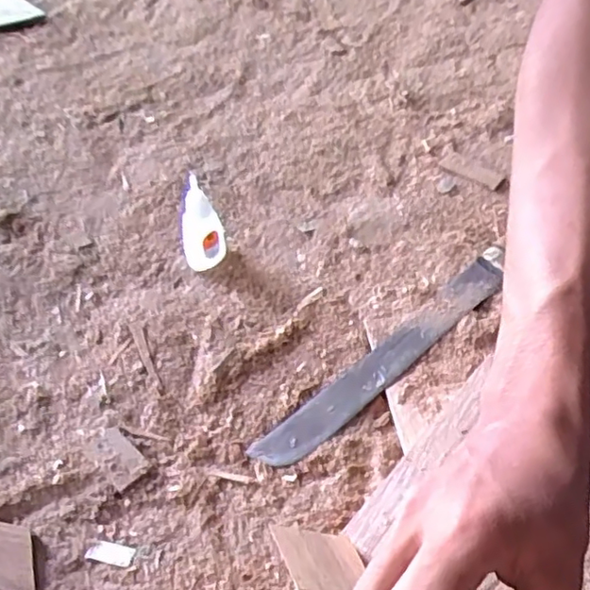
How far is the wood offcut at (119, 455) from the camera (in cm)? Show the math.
Endpoints: (95, 436), (136, 482)
Physical span ~ 3.9 cm
Span in pixels = sqrt((136 - 95)**2 + (482 - 436)**2) = 62 px
Focal length ~ 620 px
Distance from the camera = focal length * physical span / span in pixels = 620 * 3.9 / 62 = 39.0 cm
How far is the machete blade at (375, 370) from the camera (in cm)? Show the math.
Endpoints: (264, 465), (502, 267)
Physical span ~ 22.2 cm
Span in pixels = sqrt((502 - 264)**2 + (465 - 267)**2) = 310 px
Distance from the camera = focal length * physical span / span in pixels = 620 * 22.2 / 310 = 44.4 cm
